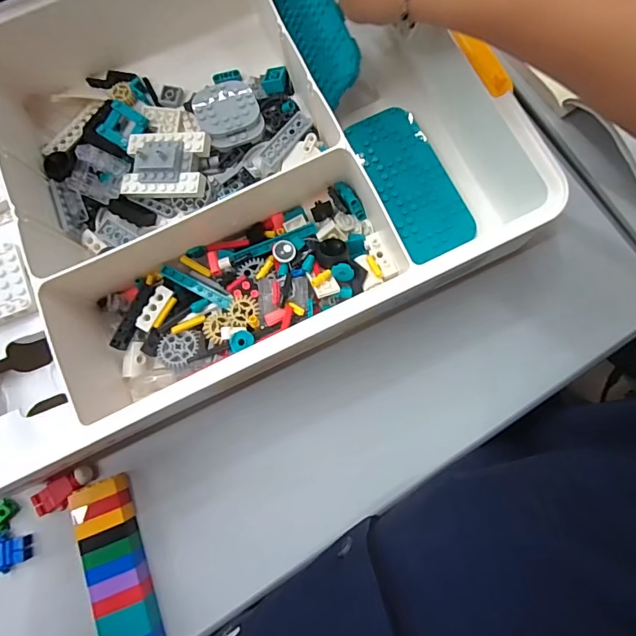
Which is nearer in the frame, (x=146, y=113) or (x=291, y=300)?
(x=291, y=300)

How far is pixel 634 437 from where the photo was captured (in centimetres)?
21.2

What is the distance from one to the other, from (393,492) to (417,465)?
2.4cm

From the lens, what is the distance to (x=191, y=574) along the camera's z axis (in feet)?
1.057

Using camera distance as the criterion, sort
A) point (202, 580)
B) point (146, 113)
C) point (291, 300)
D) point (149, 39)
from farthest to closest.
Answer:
point (149, 39) > point (146, 113) > point (202, 580) > point (291, 300)

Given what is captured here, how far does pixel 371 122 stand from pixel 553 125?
15.1 centimetres

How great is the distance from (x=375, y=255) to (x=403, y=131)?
0.360 feet

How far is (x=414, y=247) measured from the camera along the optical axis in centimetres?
31.9

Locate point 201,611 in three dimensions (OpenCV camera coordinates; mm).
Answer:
(-74, 190, 317)

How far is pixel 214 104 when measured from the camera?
1.103 ft

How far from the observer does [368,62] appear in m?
0.347

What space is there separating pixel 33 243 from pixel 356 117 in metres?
0.245

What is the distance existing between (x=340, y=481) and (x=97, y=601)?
169 millimetres

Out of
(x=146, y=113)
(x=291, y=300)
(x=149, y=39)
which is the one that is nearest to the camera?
(x=291, y=300)

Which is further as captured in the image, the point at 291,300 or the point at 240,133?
the point at 240,133

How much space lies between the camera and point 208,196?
331 mm

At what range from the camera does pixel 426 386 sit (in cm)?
32.8

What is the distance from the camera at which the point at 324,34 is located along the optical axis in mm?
312

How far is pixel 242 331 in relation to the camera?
29.3cm

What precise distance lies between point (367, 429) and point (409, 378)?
0.048 metres

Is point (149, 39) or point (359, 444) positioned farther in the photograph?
point (149, 39)

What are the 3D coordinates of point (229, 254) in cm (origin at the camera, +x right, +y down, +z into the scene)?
(-6.1, -4.6, 31.4)

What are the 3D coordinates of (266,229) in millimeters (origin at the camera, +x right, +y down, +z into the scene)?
(-37, -66, 323)
